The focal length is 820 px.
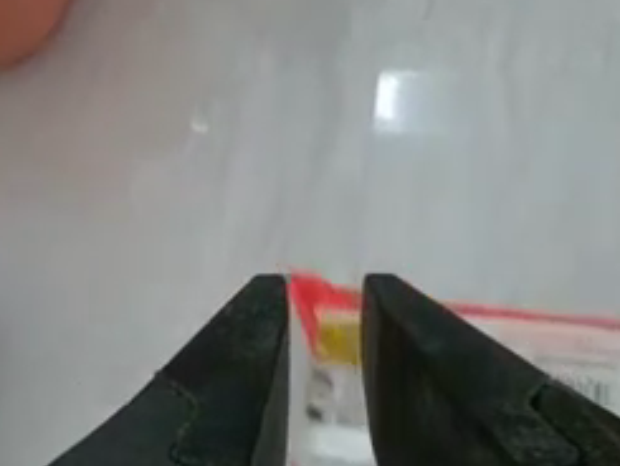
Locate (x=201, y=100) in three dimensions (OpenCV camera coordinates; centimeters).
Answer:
(-4.1, -5.0, 30.6)

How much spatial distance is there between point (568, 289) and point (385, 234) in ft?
0.19

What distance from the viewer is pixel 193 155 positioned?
296mm

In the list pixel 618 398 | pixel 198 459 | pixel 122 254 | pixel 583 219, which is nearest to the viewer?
pixel 198 459

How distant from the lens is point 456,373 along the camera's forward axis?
7.8 centimetres

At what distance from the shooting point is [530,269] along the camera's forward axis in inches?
10.09

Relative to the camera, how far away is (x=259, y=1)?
1.051 feet

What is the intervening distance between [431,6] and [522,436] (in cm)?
26.0

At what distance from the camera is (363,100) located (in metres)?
0.29

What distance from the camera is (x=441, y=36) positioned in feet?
0.98

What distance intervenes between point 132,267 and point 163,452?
0.739 feet

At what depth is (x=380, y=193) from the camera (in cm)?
27.6

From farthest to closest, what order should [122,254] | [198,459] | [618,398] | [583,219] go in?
[122,254], [583,219], [618,398], [198,459]

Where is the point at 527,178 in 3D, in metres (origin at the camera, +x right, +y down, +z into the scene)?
(0.070, -0.018, 0.269)

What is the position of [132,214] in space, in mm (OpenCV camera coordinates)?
(-63, -7, 290)

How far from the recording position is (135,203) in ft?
0.96

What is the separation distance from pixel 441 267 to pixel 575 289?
0.131ft

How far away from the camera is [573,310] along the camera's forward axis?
0.816 feet

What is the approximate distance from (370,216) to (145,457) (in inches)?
8.48

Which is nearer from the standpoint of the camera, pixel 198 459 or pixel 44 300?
pixel 198 459

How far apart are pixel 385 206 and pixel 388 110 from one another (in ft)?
0.12

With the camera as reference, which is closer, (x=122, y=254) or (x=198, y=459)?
(x=198, y=459)
